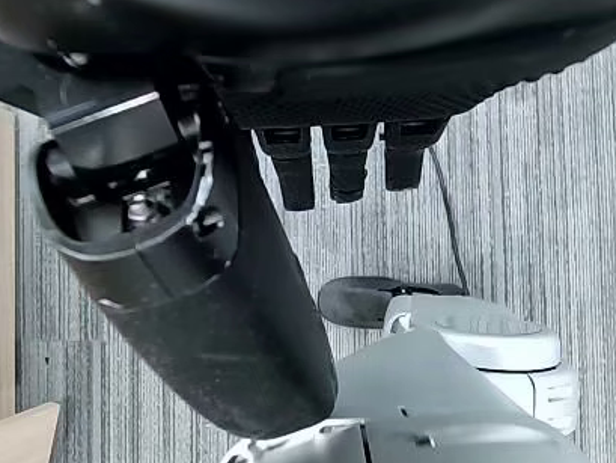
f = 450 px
Prompt: Report the depth value at the spot at pixel (122, 219). (in cm)
Response: 6.0cm

Prompt: For this photo, is the spot at pixel (612, 359) or the spot at pixel (241, 323) closer to the camera?
Response: the spot at pixel (241, 323)

Prompt: How far away does the spot at pixel (170, 349) sit from the point where this was shot? (in cm)
Response: 6.8cm

Prompt: What depth would a depth sensor at the camera report for the spot at pixel (419, 438)? (in cm)
Response: 12.6cm

Prompt: What depth does the camera see the spot at pixel (198, 17) at? (in cm)
Response: 4.7cm

Prompt: Give me the range from the camera to the spot at pixel (237, 110). (in cm)
Response: 6.7cm

